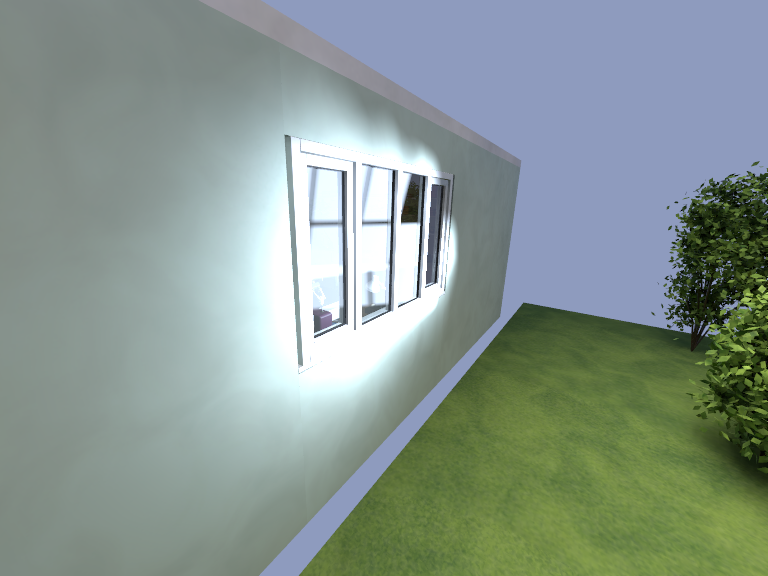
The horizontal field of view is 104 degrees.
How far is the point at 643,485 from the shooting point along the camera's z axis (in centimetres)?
242.7

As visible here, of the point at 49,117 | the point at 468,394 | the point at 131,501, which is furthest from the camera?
the point at 468,394

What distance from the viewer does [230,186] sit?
3.545ft

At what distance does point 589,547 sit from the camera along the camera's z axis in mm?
1973

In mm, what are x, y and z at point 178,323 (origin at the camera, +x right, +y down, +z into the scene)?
(-695, 120, 1018)

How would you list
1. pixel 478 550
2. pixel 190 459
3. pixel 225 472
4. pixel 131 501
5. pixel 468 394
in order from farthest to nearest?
pixel 468 394 → pixel 478 550 → pixel 225 472 → pixel 190 459 → pixel 131 501

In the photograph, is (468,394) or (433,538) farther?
(468,394)

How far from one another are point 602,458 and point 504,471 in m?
0.949

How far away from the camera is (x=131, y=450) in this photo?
0.968 metres

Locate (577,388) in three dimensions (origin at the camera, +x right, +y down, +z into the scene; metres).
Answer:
(2.389, 1.241, 3.714)

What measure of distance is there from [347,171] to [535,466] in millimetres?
2796

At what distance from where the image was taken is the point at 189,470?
1.138 m

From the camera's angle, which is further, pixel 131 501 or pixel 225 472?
pixel 225 472

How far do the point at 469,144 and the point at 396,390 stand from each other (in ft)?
7.564

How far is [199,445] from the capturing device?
1.153 meters

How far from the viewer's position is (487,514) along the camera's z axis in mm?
2168

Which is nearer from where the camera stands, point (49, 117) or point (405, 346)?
point (49, 117)

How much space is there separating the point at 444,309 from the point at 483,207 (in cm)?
133.7

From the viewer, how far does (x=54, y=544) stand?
0.852 metres

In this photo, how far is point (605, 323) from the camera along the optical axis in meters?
5.851

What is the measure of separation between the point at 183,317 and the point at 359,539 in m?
1.905

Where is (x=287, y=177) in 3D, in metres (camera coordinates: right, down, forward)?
(-0.419, -0.480, 1.306)

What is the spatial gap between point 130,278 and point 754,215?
21.740ft
